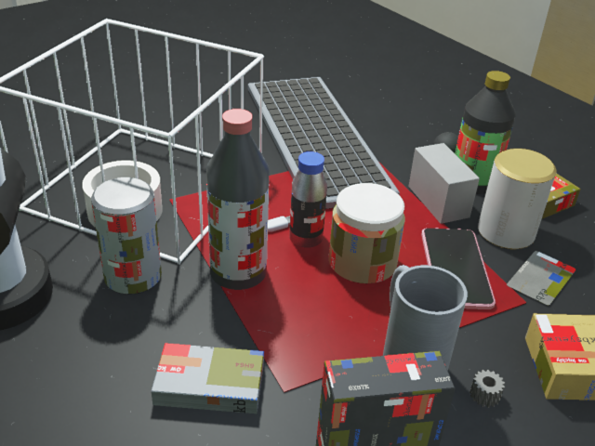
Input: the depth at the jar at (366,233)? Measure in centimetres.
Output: around 78.8 cm
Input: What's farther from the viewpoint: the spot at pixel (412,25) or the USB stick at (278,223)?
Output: the spot at pixel (412,25)
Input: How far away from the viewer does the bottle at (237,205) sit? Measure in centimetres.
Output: around 74.5 cm
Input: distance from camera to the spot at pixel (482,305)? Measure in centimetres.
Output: around 80.7 cm
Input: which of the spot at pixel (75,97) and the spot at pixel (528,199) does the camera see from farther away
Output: the spot at pixel (75,97)
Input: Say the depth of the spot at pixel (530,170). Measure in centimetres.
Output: around 85.0 cm
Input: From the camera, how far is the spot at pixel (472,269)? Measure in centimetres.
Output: around 85.4 cm
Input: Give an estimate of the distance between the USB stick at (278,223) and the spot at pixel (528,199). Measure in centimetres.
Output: around 30.9 cm
